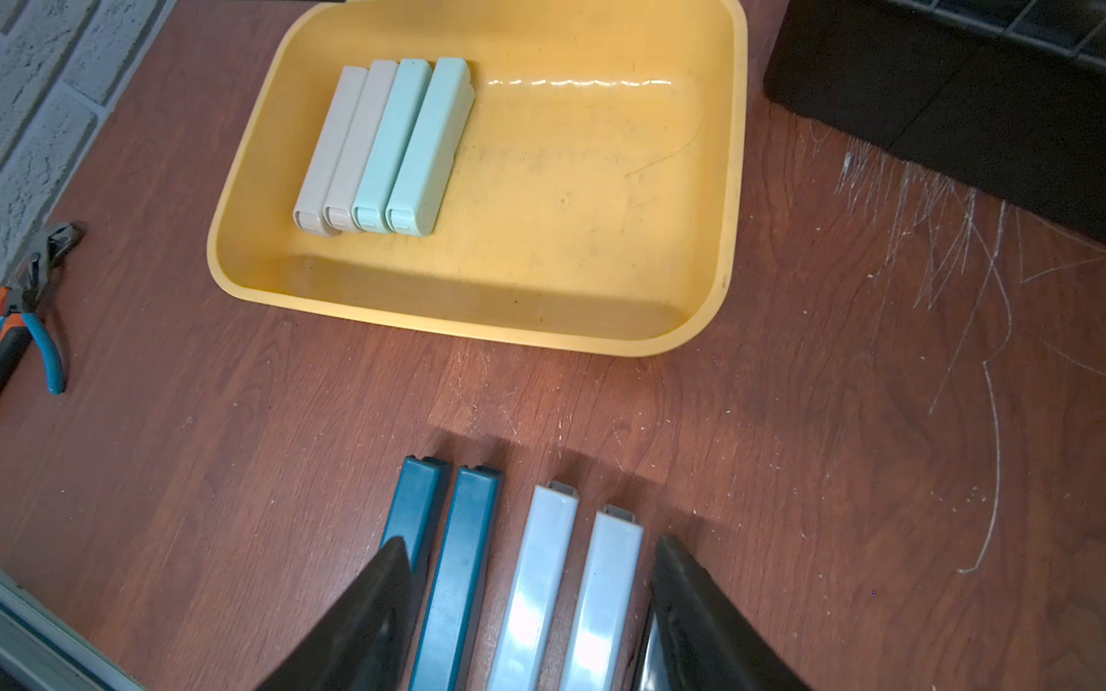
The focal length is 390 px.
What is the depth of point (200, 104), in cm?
41.7
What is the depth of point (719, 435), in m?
0.252
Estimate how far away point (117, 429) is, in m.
0.331
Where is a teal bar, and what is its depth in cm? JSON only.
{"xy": [451, 620], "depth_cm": 22.6}
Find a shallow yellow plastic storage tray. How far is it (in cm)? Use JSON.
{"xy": [578, 250], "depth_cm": 29.7}
